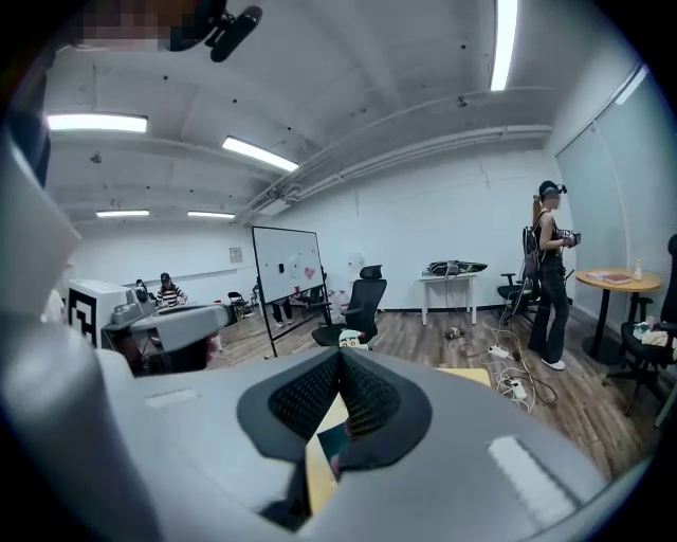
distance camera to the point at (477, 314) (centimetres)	199.5
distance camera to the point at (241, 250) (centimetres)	506.8
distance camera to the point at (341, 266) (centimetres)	342.6
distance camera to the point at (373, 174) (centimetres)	278.3
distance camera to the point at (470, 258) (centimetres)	210.6
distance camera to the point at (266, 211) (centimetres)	383.2
